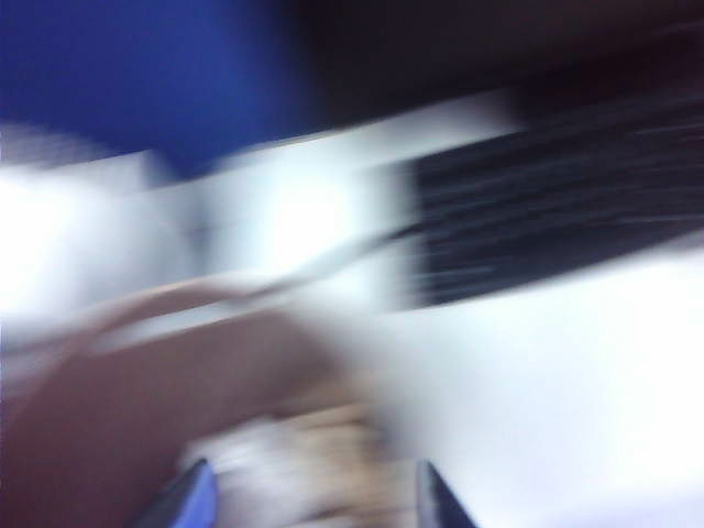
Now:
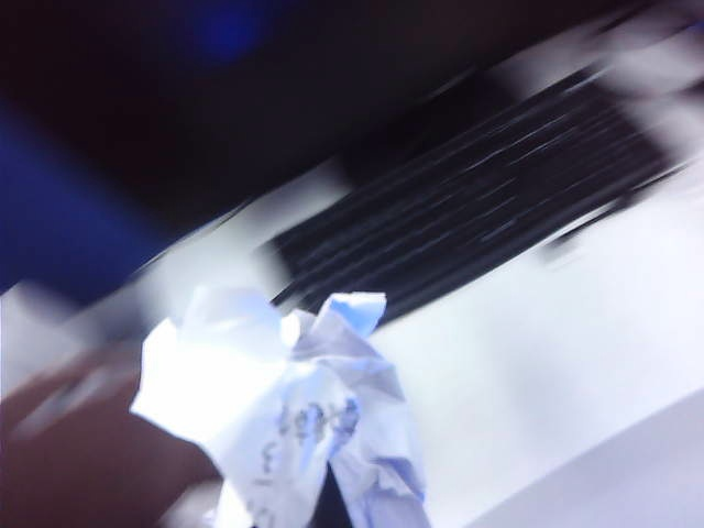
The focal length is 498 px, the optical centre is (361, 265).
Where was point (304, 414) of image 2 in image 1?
moved
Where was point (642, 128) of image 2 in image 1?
out of view
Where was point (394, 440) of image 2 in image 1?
moved
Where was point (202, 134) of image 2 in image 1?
[337, 30]
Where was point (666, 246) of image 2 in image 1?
out of view
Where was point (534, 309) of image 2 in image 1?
[629, 317]
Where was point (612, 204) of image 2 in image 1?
out of view
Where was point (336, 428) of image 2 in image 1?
moved
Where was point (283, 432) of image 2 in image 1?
moved
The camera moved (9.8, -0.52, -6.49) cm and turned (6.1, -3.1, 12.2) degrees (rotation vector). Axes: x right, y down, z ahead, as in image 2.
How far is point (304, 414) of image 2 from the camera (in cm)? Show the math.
Match in image 1: it moved, so can't triangulate
Depth ≈ 9.4 cm
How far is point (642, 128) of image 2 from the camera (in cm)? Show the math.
Match in image 1: out of view, so can't triangulate
Depth ≈ 51.9 cm
